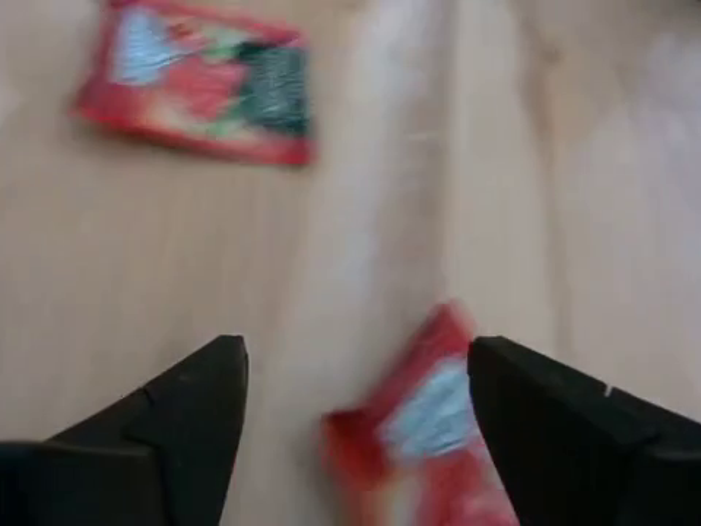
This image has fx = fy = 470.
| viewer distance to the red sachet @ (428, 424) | 0.11 m |
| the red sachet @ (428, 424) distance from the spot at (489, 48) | 0.18 m |
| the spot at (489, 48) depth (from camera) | 0.22 m |
